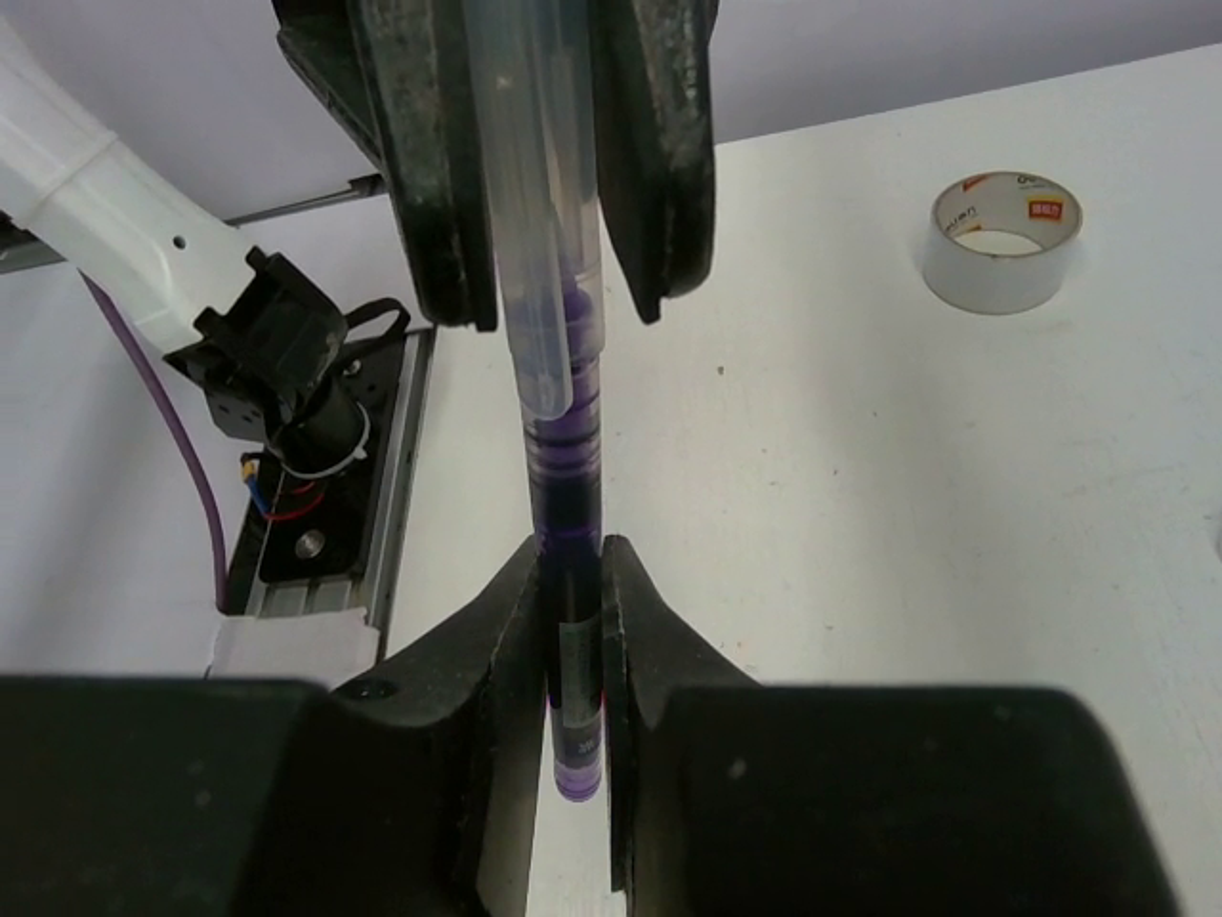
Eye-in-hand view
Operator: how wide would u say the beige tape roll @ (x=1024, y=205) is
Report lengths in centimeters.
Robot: 8.1 cm.
